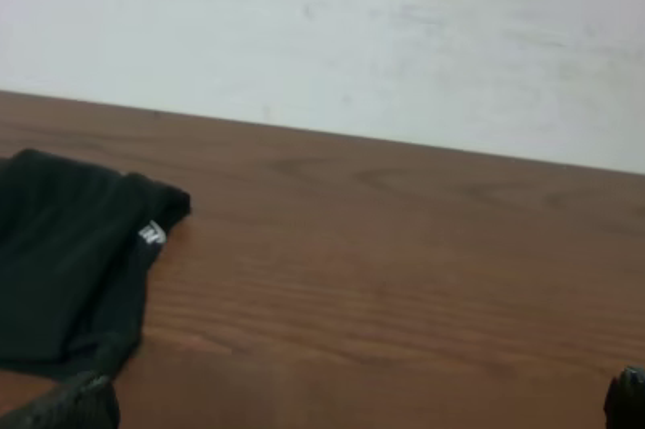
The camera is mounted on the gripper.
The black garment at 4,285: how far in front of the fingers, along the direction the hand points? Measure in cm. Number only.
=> 18.0
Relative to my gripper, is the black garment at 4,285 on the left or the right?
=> left
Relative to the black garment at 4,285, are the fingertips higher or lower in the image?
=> lower
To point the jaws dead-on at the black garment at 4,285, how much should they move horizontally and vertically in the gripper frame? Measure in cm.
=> left by 20.9 and down by 9.8
